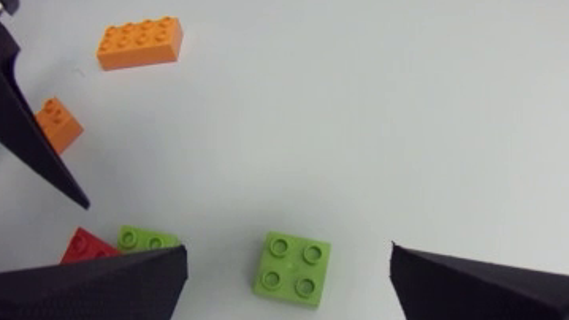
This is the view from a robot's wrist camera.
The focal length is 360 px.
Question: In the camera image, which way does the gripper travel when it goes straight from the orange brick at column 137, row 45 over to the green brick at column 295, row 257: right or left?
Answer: right

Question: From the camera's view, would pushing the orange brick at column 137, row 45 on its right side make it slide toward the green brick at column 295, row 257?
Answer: no

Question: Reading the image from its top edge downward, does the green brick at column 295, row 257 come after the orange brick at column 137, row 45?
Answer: yes

